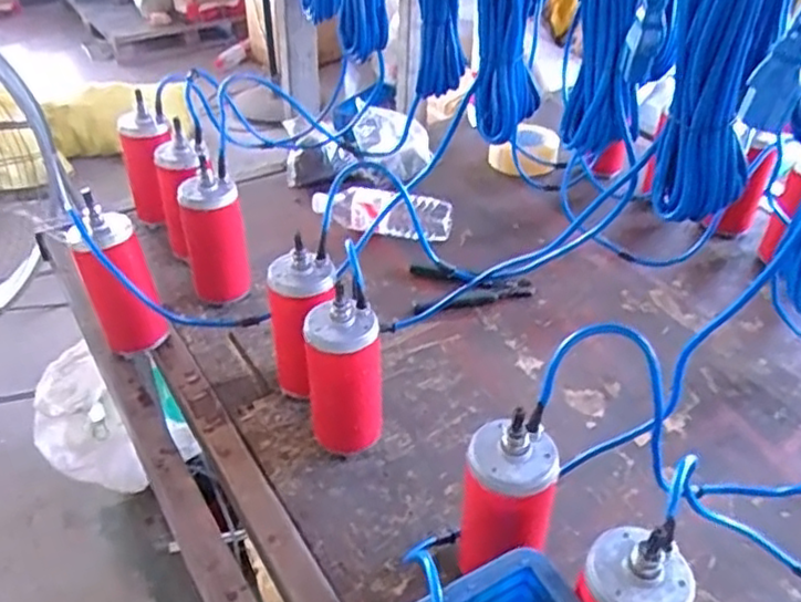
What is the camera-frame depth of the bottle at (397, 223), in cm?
113.3
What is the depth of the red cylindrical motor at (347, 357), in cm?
75.9
